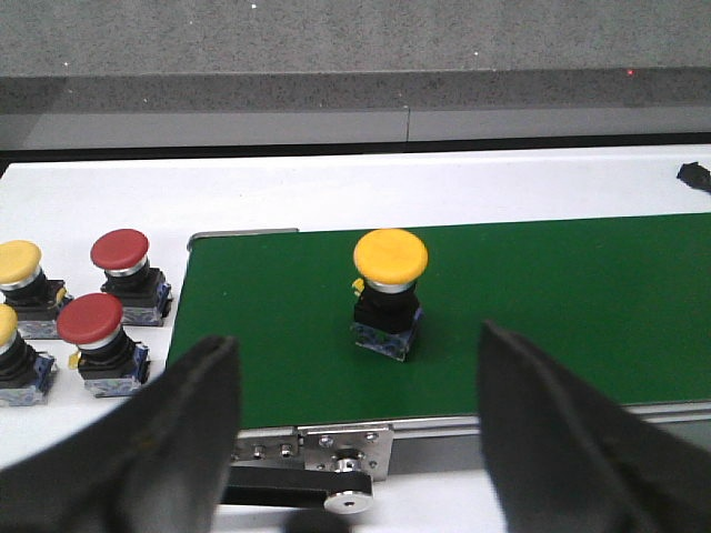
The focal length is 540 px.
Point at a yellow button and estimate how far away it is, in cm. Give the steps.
Position in the image: (389, 255)
Opposite edges: (353, 257), (427, 257)
Size in the image = 427 - 353 = 74 px
Real size ≈ 3.8 cm
Distance from the camera = focal length · real size / size in the image = 540 · 3.8 / 74 = 27.7 cm
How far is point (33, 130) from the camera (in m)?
0.553
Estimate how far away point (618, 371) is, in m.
0.313
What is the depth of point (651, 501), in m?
0.063
